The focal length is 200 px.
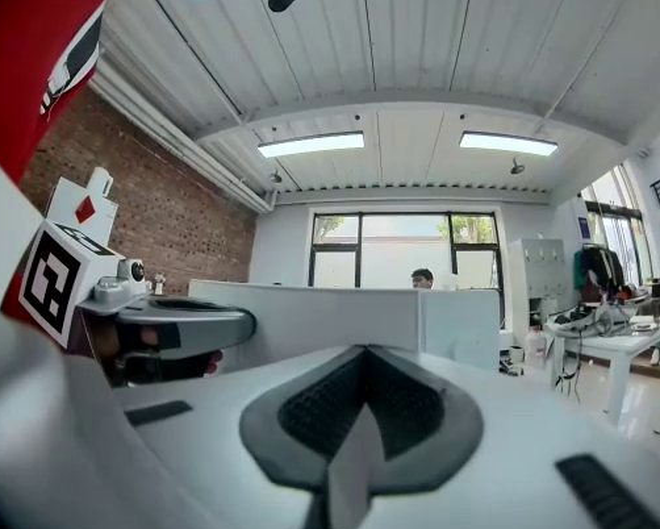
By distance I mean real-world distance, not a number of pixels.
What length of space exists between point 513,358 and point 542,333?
1.792ft

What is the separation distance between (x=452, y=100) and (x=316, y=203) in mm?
2776

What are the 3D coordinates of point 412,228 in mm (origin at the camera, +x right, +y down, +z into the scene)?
(1439, -635, 3250)

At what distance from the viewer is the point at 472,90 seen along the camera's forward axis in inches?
45.46

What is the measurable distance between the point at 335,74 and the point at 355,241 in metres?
2.56

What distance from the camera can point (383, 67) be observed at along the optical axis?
3.975 feet

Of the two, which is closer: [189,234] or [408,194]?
[189,234]

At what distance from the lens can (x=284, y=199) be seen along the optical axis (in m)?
3.69

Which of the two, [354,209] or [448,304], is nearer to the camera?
[448,304]

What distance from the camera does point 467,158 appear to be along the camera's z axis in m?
2.10

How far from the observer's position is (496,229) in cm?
278.7

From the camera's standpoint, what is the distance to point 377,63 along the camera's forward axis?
1.18 m

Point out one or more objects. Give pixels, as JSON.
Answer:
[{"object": "door", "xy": [328, 316]}]

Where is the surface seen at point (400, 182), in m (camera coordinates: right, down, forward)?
(1.130, -1.356, 2.947)

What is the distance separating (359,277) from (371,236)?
758 millimetres

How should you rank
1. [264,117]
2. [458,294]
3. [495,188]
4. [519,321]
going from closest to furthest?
1. [458,294]
2. [264,117]
3. [519,321]
4. [495,188]

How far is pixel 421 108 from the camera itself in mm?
1375

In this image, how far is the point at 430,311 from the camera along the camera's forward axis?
0.673ft
